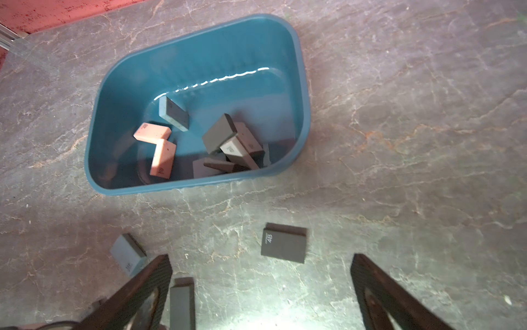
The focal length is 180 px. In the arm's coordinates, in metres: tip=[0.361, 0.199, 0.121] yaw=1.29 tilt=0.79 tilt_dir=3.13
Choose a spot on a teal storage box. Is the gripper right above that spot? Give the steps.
Teal storage box: at (302, 85)
Spot straight below the gripper: (286, 245)
Gap right in the picture ≈ 0.025 m
Gap up in the picture ≈ 0.128 m
Picture right, in the arm's axes = (cos(yaw), sin(yaw)) = (cos(1.29), sin(1.29)) = (0.277, 0.961)
Picture up, in the arm's axes = (-sin(yaw), cos(yaw)) = (-0.961, 0.277)
Move = gap right * picture right + gap up * picture up = 0.025 * (0.277, 0.961) + 0.128 * (-0.961, 0.277) = (-0.116, 0.059) m
Goal = tip + move = (0.361, 0.199) + (-0.116, 0.059) = (0.245, 0.258) m
Distance to move = sqrt((-0.116)^2 + 0.059^2) = 0.130 m
Lined up (within 0.02 m)? 0.130 >= 0.02, so no
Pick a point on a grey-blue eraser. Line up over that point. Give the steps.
Grey-blue eraser: at (128, 254)
Spot straight below the gripper: (286, 245)
Gap right in the picture ≈ -0.193 m
Gap up in the picture ≈ -0.016 m
Picture right, in the arm's axes = (cos(yaw), sin(yaw)) = (cos(1.29), sin(1.29)) = (0.277, 0.961)
Picture up, in the arm's axes = (-sin(yaw), cos(yaw)) = (-0.961, 0.277)
Move = gap right * picture right + gap up * picture up = -0.193 * (0.277, 0.961) + (-0.016) * (-0.961, 0.277) = (-0.038, -0.190) m
Goal = tip + move = (0.361, 0.199) + (-0.038, -0.190) = (0.323, 0.009) m
Distance to move = sqrt((-0.038)^2 + (-0.190)^2) = 0.194 m
Lined up to begin with (within 0.02 m)? 0.194 >= 0.02, so no
